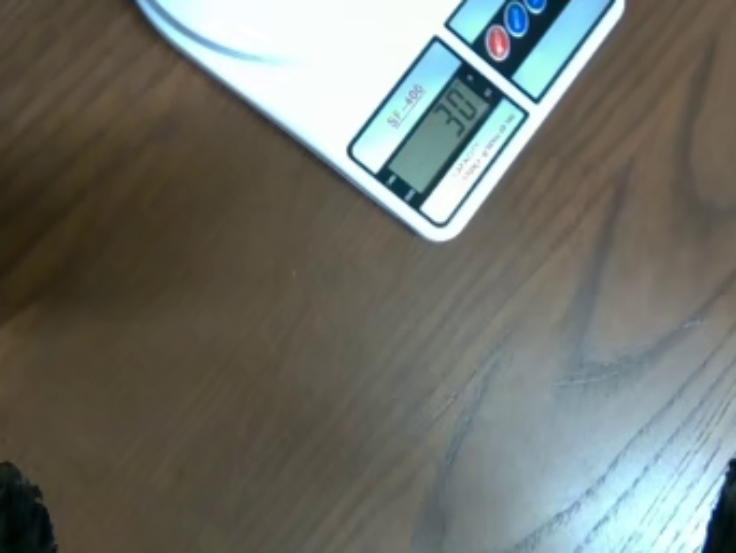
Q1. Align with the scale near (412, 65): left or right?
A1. Right

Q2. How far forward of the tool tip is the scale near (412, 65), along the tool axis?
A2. Around 24.5 cm

